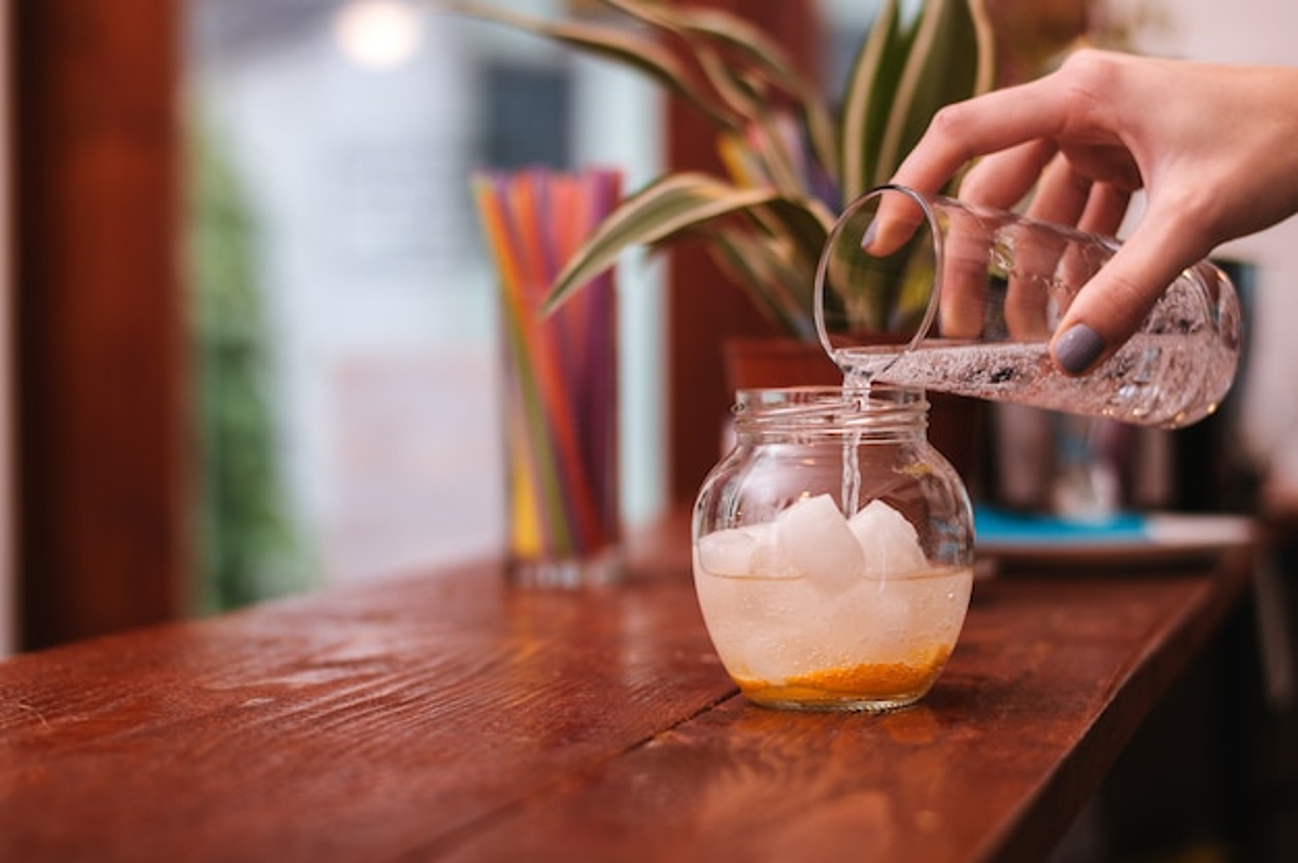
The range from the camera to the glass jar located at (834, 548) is 732 mm.
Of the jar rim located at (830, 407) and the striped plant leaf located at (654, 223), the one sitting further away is the striped plant leaf.
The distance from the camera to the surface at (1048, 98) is 817 mm.
